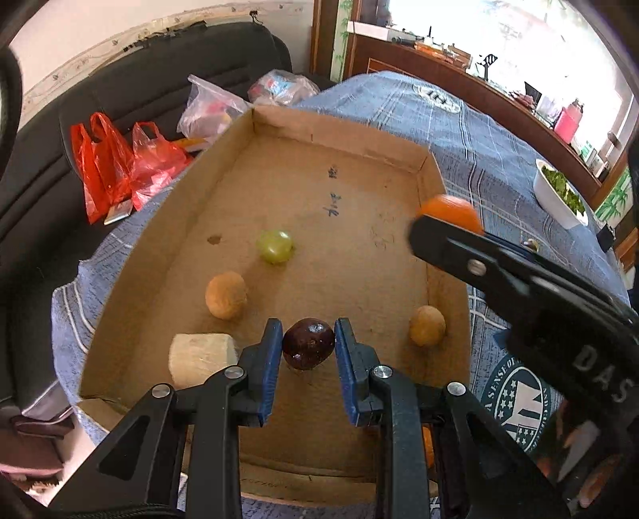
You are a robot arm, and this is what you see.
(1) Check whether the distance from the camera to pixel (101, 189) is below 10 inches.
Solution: no
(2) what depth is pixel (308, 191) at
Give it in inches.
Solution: It's roughly 8.3 inches from the lens.
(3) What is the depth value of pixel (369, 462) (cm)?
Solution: The camera is 10.8 centimetres from pixel (369, 462).
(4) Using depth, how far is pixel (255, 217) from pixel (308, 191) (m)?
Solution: It comes to 0.054 metres.
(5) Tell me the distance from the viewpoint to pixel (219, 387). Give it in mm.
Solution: Close to 70 millimetres.
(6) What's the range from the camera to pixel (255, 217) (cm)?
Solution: Its depth is about 18.9 centimetres.
